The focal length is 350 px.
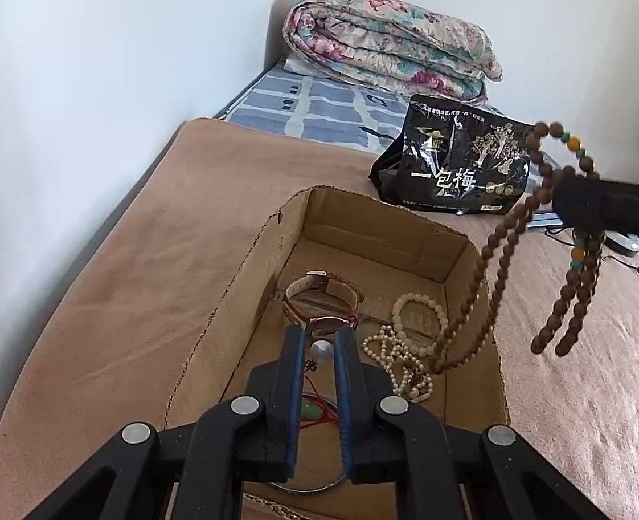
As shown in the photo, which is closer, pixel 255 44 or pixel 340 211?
pixel 340 211

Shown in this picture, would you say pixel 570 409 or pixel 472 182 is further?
pixel 472 182

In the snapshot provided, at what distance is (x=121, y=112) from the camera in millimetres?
299

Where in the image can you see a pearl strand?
(394, 355)

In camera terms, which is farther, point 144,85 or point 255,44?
point 255,44

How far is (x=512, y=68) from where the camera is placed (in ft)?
4.352

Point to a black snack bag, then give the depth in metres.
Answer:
(451, 168), 0.426 metres

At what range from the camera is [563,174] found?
0.105 m

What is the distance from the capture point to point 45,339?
19.8cm

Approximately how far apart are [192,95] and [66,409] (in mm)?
476

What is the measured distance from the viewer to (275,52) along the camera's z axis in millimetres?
1047

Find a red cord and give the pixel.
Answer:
(311, 410)

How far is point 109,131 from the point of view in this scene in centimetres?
28.7

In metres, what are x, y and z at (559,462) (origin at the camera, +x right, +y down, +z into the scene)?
(0.198, 0.169, 0.204)

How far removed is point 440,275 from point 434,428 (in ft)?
0.927

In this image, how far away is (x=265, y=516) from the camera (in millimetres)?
161

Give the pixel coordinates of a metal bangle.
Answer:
(308, 484)

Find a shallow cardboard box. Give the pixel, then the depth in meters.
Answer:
[372, 207], 0.317 meters

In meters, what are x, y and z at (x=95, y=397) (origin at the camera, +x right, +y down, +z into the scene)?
(-0.148, 0.093, 0.185)

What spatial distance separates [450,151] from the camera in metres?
0.414

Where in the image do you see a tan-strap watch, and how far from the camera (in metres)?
(324, 287), 0.287 metres

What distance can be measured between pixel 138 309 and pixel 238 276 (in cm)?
10.1
